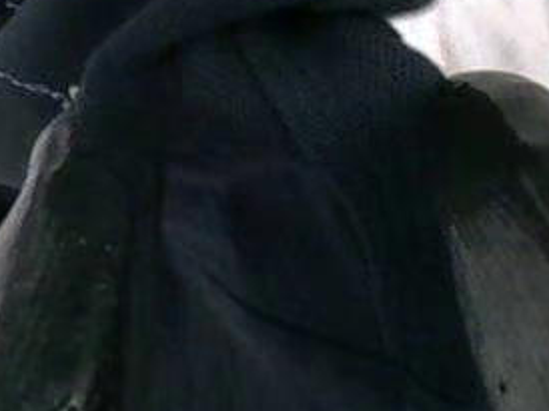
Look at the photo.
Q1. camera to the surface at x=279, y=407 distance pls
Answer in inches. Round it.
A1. 5 in.

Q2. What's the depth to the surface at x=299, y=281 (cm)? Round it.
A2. 11 cm.

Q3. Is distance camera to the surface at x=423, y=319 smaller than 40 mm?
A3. Nope.

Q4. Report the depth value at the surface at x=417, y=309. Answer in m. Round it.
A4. 0.10 m.

